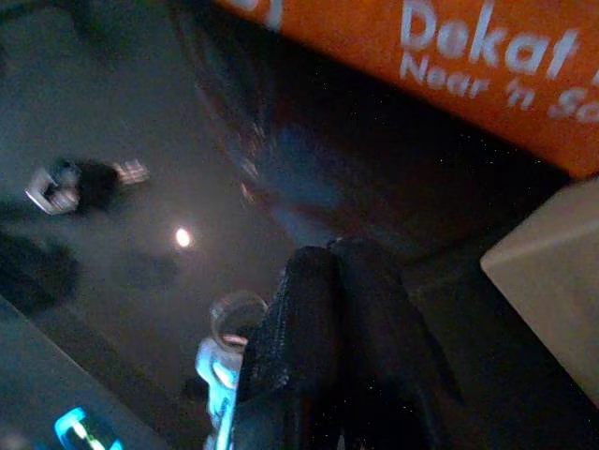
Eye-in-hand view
Q: Which one is farther, camera-wise: point x=555, y=319 or point x=100, y=72? Answer in a sentence.
A: Point x=100, y=72 is more distant.
Q: Point x=196, y=16 vs point x=102, y=173, which is nearer the lens? Answer in a sentence.
A: Point x=102, y=173 is closer.
Q: Point x=324, y=310 or point x=210, y=188, farther from camera? Tell me briefly.
A: Farther: point x=210, y=188
